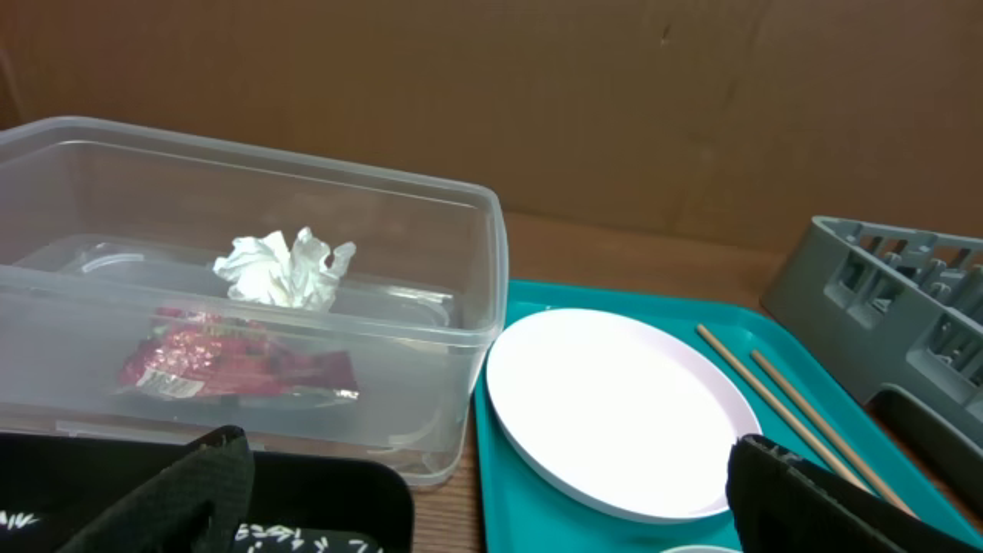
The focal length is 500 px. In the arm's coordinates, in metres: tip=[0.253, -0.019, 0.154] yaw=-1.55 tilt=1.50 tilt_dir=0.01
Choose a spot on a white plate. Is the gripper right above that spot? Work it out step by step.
White plate: at (625, 415)
Where the gripper would land: below the picture
Offset right in the picture ~ 0.124 m
Offset up in the picture ~ 0.180 m
Picture right, in the arm's axes = (cos(yaw), sin(yaw)) = (cos(-1.55), sin(-1.55)) = (0.021, -1.000)
Picture up, in the arm's axes = (-sin(yaw), cos(yaw)) = (1.000, 0.021)
Move = offset right * picture right + offset up * picture up = 0.124 * (0.021, -1.000) + 0.180 * (1.000, 0.021) = (0.183, -0.120) m
New position = tip + move = (0.253, -0.019) + (0.183, -0.120) = (0.436, -0.139) m
Length of the move = sqrt(0.183**2 + (-0.120)**2) = 0.219 m
Lined up (within 0.02 m)? 0.219 >= 0.02, so no
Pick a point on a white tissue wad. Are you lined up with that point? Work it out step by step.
White tissue wad: at (281, 277)
Where the gripper would land: below the picture
Offset right in the picture ~ -0.119 m
Offset up in the picture ~ 0.221 m
Picture right, in the arm's axes = (cos(yaw), sin(yaw)) = (cos(-1.55), sin(-1.55)) = (0.021, -1.000)
Picture up, in the arm's axes = (-sin(yaw), cos(yaw)) = (1.000, 0.021)
Move = offset right * picture right + offset up * picture up = -0.119 * (0.021, -1.000) + 0.221 * (1.000, 0.021) = (0.219, 0.124) m
New position = tip + move = (0.253, -0.019) + (0.219, 0.124) = (0.472, 0.105) m
Length of the move = sqrt(0.219**2 + 0.124**2) = 0.252 m
Lined up (within 0.02 m)? 0.252 >= 0.02, so no
